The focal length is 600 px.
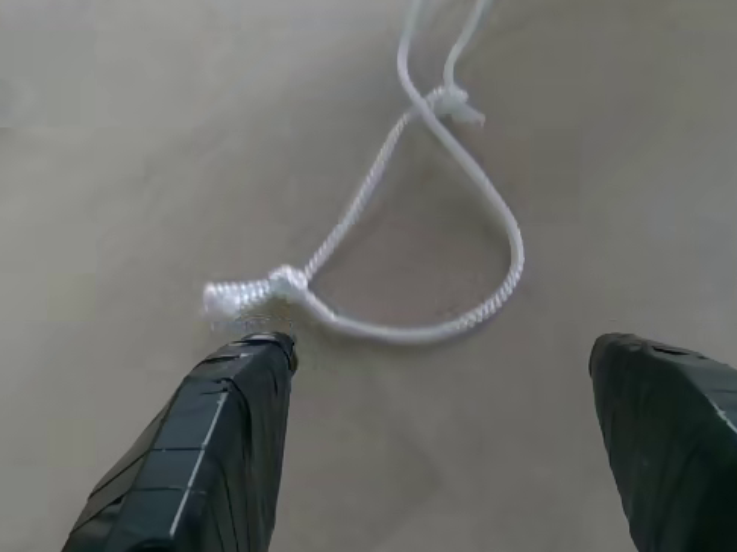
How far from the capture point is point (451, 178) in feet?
0.51

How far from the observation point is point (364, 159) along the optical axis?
16.3 cm

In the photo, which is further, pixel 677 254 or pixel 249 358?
pixel 677 254

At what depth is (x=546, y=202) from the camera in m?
0.15

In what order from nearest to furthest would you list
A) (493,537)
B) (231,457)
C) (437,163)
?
(231,457), (493,537), (437,163)

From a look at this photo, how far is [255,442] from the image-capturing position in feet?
0.25

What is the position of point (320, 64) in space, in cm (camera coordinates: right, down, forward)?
(-1.4, -6.3, 18.2)

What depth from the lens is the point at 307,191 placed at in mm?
159

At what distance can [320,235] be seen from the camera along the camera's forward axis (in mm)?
152

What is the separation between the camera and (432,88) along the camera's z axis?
0.17 meters

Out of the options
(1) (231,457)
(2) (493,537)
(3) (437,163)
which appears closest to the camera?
(1) (231,457)

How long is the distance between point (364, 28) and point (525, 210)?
82 millimetres

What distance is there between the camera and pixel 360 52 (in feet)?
0.60

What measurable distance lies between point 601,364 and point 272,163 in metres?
0.10

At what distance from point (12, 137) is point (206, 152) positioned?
62 mm

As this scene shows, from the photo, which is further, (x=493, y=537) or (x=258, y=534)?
(x=493, y=537)

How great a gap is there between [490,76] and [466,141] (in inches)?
0.97

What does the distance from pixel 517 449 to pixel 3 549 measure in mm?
107

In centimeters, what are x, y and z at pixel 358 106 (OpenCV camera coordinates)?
(-0.3, -4.8, 17.2)

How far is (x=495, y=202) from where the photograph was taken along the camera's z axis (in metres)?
0.15

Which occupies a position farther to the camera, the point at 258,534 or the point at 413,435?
the point at 413,435

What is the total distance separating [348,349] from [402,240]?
0.104 ft

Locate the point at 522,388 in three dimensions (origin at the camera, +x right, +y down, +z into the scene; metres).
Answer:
(0.032, 0.024, 0.125)
